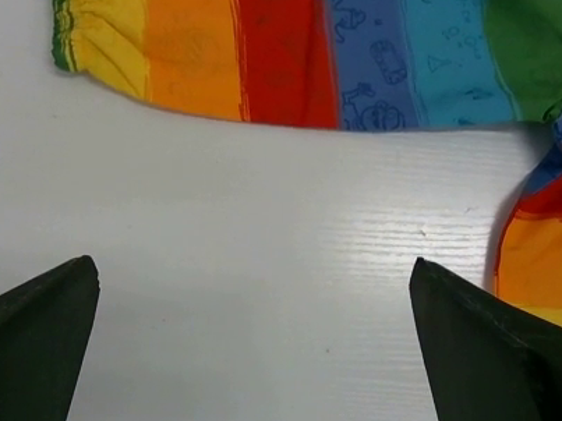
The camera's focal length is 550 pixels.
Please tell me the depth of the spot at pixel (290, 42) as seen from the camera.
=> It's roughly 0.342 metres from the lens.
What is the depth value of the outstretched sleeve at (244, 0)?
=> The outstretched sleeve at (244, 0) sits about 0.343 metres away.
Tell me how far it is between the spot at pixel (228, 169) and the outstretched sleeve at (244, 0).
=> 0.108 metres
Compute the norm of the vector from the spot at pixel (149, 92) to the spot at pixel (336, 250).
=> Close to 0.150 metres.
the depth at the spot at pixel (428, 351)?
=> Around 0.134 metres.
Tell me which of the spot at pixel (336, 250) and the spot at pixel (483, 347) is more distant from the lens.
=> I'd go with the spot at pixel (336, 250).
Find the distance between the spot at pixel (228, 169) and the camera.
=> The spot at pixel (228, 169) sits about 0.338 metres away.
